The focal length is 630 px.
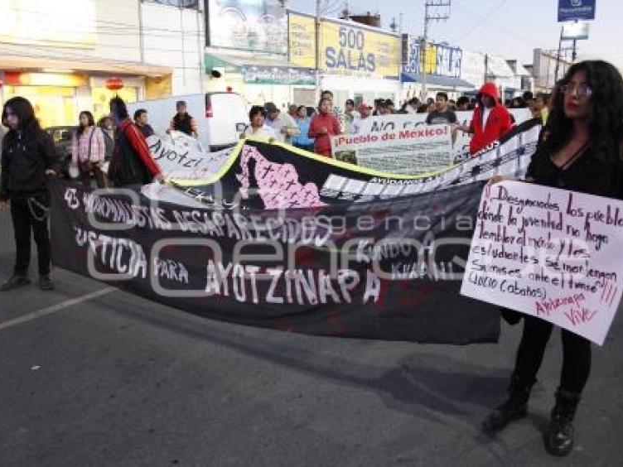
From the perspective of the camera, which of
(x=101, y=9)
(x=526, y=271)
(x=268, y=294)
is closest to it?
(x=526, y=271)

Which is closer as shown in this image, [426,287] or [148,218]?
[426,287]

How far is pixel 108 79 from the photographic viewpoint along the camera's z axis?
66.7 ft

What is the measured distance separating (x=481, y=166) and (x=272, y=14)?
22.7m

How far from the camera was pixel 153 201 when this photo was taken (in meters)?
4.73

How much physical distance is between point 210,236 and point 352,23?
32.3m

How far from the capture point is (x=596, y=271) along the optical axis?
2.99 m

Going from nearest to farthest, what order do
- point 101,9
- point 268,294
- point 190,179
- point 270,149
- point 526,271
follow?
point 526,271 < point 268,294 < point 270,149 < point 190,179 < point 101,9

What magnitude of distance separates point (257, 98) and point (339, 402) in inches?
921

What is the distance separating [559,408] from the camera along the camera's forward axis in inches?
124

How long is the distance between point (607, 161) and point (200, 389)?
8.60ft

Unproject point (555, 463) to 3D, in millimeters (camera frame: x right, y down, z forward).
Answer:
(1178, 1110, 3031)

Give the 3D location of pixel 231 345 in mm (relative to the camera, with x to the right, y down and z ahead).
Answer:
(-577, 811, 4572)

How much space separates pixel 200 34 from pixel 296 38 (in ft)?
20.9

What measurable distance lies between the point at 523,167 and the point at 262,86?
21.2 metres

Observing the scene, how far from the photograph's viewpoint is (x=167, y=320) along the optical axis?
512 cm

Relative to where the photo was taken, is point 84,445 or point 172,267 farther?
point 172,267

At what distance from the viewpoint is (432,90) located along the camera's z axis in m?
45.1

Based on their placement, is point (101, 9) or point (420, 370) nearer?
point (420, 370)

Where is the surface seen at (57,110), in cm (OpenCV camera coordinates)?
(-759, -368, 1901)

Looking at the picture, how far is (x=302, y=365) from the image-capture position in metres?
4.22

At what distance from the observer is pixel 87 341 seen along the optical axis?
4762mm

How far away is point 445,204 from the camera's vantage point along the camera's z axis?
3.45 meters
